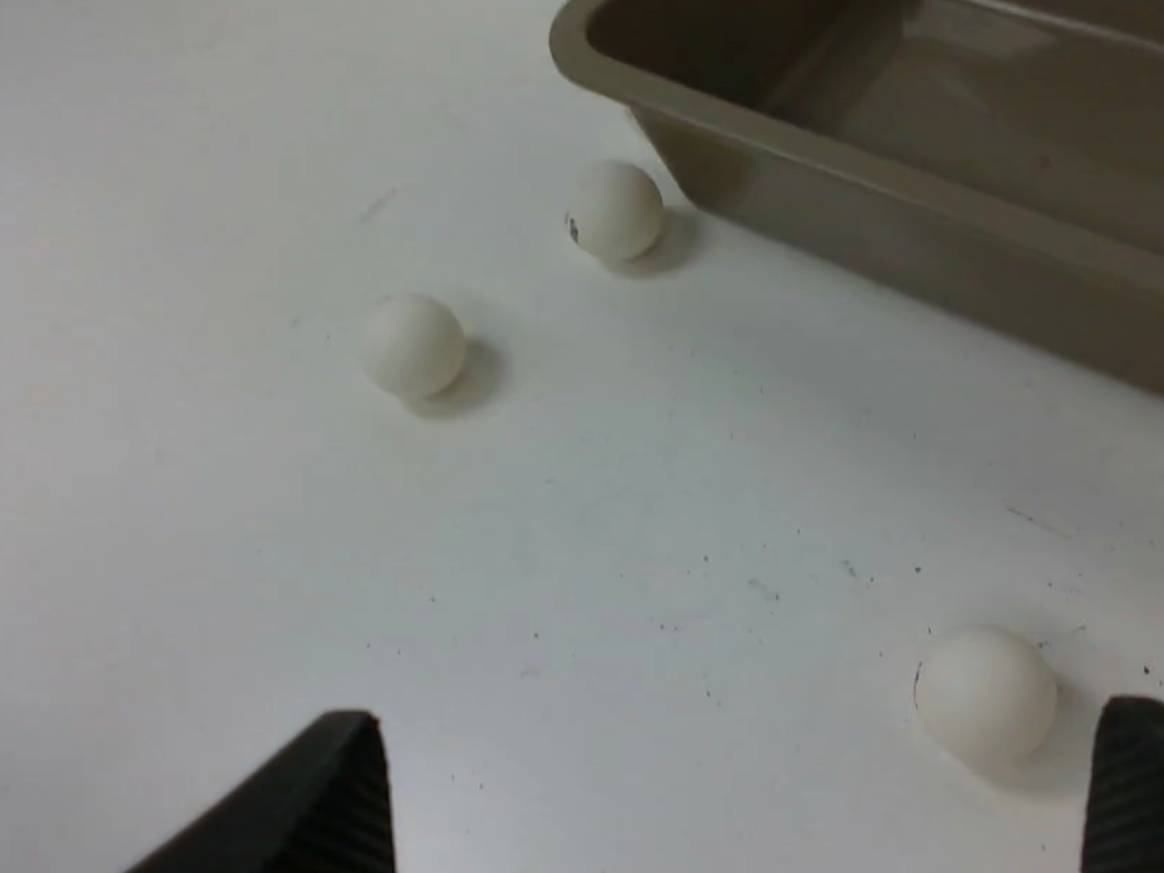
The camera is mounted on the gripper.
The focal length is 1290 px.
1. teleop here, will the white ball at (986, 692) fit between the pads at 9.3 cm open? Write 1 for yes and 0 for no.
1
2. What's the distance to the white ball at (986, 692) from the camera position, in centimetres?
approx. 36 cm
